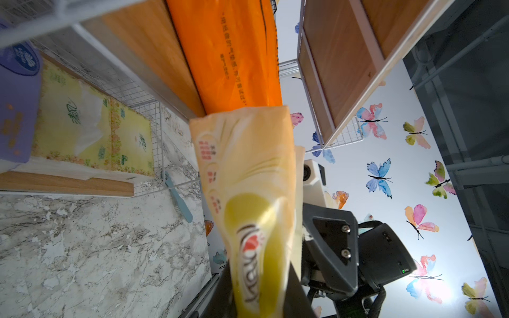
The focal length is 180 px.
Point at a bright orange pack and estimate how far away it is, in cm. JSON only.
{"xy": [225, 30], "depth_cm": 13.8}
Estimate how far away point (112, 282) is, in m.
0.299
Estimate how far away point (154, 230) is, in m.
0.420
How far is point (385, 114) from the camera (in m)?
0.725
